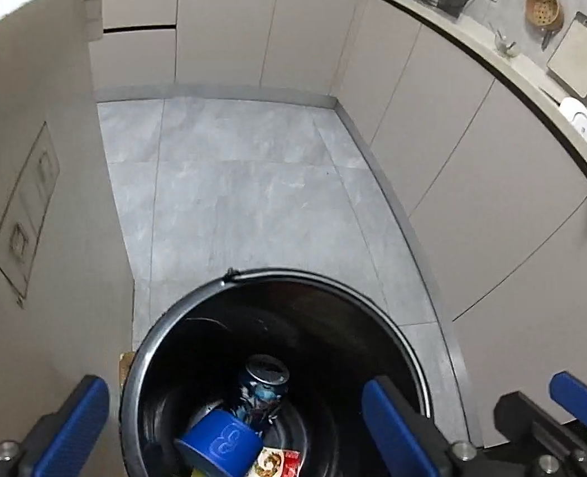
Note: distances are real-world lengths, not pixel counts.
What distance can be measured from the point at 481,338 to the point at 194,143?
134.0 cm

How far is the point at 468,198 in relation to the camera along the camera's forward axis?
38.75 inches

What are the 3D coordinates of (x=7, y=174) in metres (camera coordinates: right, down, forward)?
(-0.246, -0.068, 0.219)

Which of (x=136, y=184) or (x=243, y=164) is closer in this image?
(x=136, y=184)

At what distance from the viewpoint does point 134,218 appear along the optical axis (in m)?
1.093

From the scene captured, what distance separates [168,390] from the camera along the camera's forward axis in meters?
0.256

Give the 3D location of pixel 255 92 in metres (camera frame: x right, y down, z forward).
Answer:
(-0.174, -0.792, 1.718)

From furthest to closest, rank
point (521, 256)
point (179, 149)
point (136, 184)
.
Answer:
point (179, 149), point (136, 184), point (521, 256)

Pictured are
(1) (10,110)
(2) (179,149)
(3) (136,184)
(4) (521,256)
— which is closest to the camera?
(1) (10,110)

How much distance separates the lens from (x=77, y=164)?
43.2 centimetres

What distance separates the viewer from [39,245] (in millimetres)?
297

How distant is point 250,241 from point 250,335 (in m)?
0.845

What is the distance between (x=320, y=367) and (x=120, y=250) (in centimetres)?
62.3

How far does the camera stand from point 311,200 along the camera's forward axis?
136.3 centimetres

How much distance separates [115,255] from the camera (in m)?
0.698

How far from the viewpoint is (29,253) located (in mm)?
270

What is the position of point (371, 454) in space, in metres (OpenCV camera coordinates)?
(0.083, 0.197, 0.267)

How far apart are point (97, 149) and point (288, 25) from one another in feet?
4.219

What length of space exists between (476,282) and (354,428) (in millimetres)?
828

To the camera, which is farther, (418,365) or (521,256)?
(521,256)

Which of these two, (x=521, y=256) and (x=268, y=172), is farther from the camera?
(x=268, y=172)

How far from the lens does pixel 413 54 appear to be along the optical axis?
3.731 ft

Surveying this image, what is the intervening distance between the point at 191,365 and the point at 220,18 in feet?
5.119
